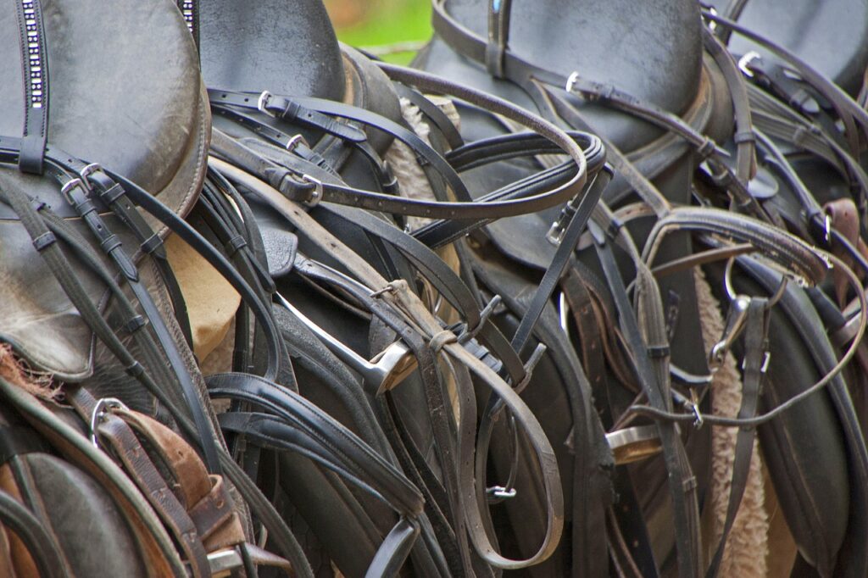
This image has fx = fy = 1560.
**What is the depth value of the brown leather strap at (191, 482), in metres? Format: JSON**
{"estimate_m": 1.20}

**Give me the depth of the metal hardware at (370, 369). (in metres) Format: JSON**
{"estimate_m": 1.36}

